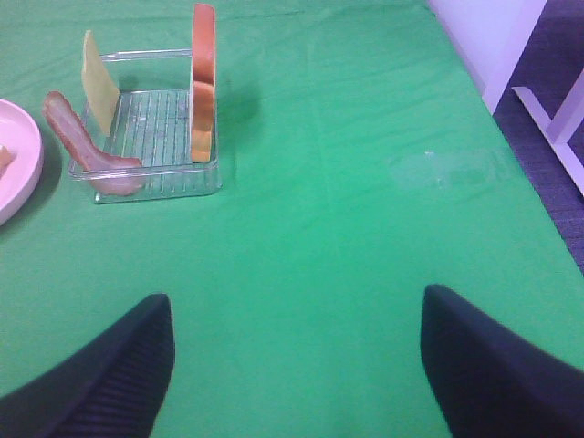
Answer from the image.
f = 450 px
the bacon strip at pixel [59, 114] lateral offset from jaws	Left 19.6 centimetres
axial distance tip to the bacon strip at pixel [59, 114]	30.5 centimetres
